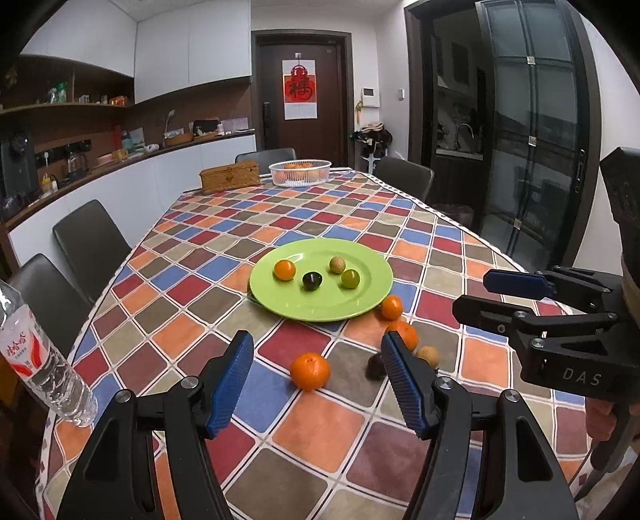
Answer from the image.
From where this photo was taken, how far away is the spot at pixel (306, 273)? (Unit: m)
=> 0.402 m
From where this photo was taken, how far away is the spot at pixel (452, 269)? (Unit: m)
=> 0.407 m
From where this photo was taken, how far away is the spot at pixel (439, 240)? (Unit: m)
=> 0.508 m
From where this photo was taken, how far away is the spot at pixel (273, 120)? (Unit: m)
=> 2.069 m
From where this photo was taken, how far away is the spot at pixel (403, 125)? (Unit: m)
=> 1.787 m
From where this photo was taken, how far away is the spot at pixel (244, 287)? (Unit: m)
=> 0.382 m
